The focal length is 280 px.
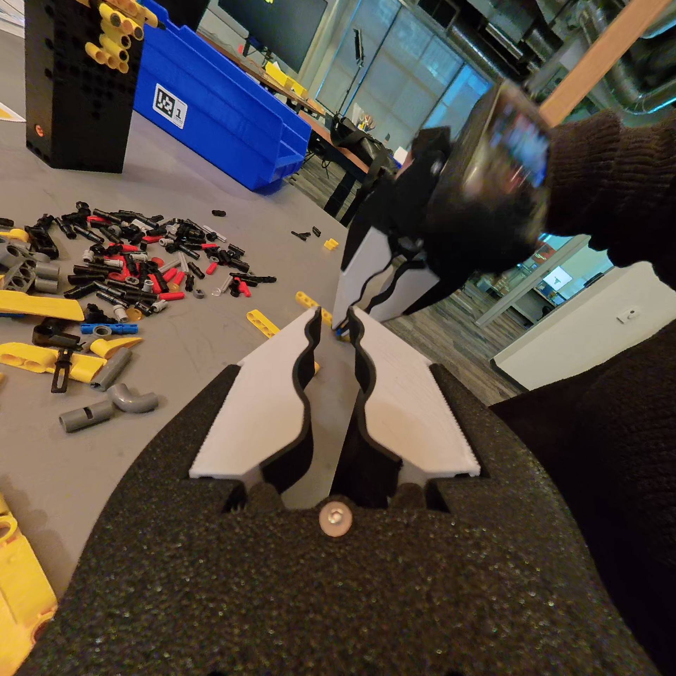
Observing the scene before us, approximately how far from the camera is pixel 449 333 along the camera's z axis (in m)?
2.892

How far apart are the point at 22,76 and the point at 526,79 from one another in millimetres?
6103

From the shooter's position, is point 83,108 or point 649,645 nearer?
point 649,645

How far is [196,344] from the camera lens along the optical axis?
18.2 centimetres

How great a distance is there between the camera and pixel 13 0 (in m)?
0.387

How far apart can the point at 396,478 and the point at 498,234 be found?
0.090 meters

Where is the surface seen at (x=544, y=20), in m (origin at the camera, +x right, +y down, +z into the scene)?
(2.391, -3.675, 3.284)

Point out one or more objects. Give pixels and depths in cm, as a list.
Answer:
- blue bin (226,117): 36.3 cm
- grey table (205,365): 17.4 cm
- dark sleeve (614,183): 19.6 cm
- yellow beam (262,321): 22.2 cm
- black perforated block (80,95): 19.9 cm

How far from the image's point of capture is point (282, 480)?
0.232 ft

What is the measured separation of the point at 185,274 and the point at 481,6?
5.658m

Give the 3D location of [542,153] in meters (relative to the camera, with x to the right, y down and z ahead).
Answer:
(0.077, -0.069, 0.106)

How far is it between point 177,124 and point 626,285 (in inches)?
124.33

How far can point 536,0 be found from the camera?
2.981 m

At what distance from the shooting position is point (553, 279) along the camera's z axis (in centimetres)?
413.4

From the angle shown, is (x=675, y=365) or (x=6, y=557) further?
(x=675, y=365)

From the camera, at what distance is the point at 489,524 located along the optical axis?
55 millimetres

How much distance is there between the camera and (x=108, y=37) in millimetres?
187

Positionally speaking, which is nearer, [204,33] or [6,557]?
[6,557]
